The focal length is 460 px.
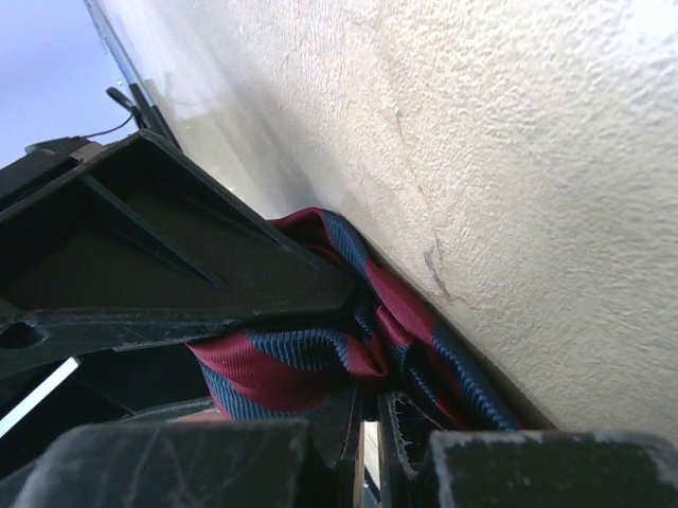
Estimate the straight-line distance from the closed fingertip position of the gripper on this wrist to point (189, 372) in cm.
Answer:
6.5

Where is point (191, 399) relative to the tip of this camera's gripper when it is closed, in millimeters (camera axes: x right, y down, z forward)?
(-61, 11, 14)

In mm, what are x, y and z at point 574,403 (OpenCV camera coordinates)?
(40, 26, 75)

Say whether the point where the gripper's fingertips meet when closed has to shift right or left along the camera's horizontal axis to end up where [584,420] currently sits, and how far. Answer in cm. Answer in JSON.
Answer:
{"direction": "right", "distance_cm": 3.1}

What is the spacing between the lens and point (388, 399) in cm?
11.2

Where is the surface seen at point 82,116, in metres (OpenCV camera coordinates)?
(-0.417, -0.224, 0.789)

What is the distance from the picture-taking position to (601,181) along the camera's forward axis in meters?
0.05

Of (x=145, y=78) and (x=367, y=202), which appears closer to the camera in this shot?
(x=367, y=202)

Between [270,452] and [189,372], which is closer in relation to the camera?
[270,452]

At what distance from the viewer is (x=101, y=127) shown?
32.18 inches

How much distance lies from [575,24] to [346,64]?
57mm

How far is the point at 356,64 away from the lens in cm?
9.3

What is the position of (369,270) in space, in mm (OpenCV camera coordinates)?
(8, 4, 123)

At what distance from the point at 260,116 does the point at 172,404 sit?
0.346ft

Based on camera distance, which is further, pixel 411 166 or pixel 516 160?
pixel 411 166

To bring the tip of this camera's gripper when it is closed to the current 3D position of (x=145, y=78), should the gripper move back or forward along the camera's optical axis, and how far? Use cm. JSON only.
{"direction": "forward", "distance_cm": 35.3}

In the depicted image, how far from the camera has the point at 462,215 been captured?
0.08 metres

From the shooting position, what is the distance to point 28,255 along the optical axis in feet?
0.41

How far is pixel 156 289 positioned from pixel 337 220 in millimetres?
52

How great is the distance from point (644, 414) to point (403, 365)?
0.06 m

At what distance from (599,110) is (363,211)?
7.8cm

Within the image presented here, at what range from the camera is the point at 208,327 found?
0.12 m

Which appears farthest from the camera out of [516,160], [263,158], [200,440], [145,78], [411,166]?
[145,78]

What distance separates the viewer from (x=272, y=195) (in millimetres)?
209

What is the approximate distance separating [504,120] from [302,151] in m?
0.09

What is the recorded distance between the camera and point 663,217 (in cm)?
4.7

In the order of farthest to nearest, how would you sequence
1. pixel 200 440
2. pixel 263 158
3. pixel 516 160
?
pixel 263 158
pixel 516 160
pixel 200 440
